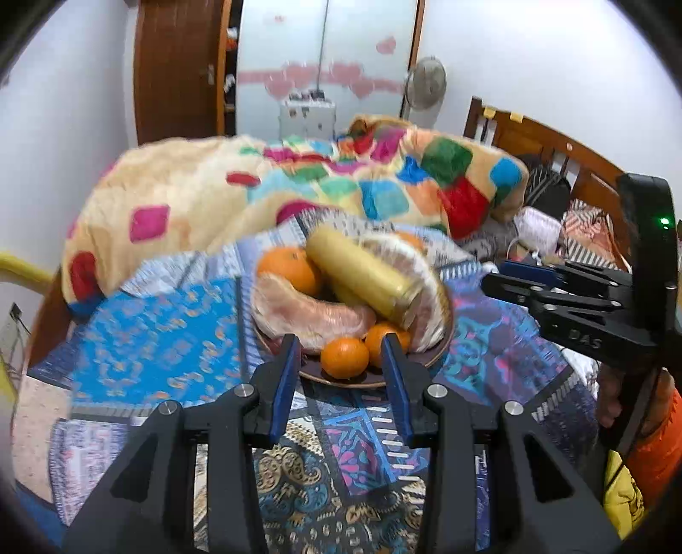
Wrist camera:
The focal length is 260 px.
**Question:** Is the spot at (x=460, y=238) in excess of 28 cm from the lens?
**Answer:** Yep

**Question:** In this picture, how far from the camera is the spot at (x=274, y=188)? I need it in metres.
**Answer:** Around 0.463 m.

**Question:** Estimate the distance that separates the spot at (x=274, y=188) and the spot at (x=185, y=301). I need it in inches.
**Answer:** Around 11.6 in.

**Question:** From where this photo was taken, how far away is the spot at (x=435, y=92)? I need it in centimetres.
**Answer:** Roughly 140.8 cm.

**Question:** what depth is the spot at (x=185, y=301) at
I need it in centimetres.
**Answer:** The spot at (x=185, y=301) sits about 24.0 cm away.

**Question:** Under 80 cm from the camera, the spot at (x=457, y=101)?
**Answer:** Nope

